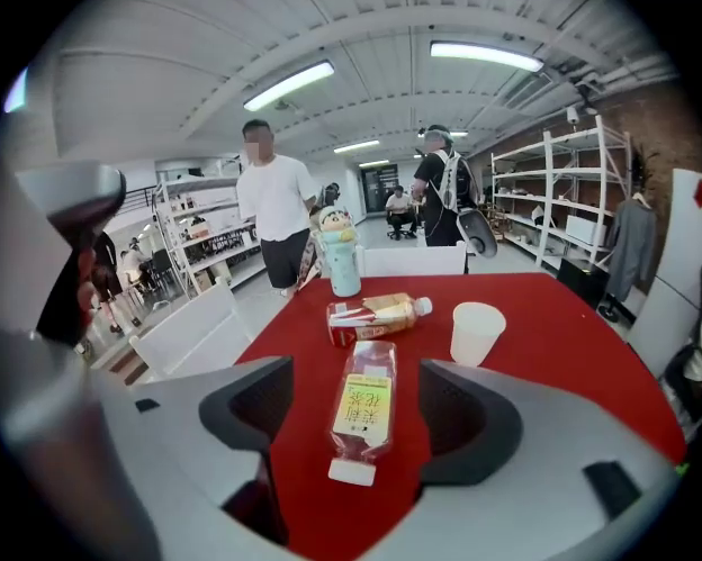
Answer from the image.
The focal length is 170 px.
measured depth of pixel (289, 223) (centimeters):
100
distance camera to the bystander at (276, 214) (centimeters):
96
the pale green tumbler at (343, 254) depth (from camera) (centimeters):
37
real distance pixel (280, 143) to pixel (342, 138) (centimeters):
168
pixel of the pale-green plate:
Not found.
